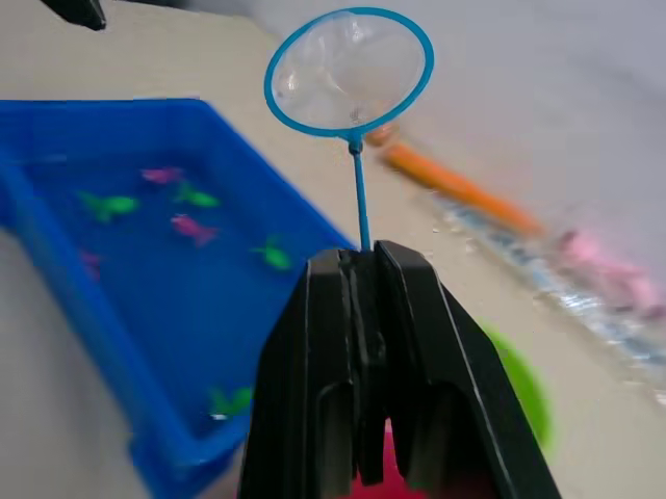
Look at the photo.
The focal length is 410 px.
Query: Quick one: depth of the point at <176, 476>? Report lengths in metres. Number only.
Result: 0.187
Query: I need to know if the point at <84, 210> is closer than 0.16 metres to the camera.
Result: no
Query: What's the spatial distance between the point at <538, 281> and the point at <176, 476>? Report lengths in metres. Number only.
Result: 0.501
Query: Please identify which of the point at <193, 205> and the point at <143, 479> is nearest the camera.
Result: point at <143, 479>
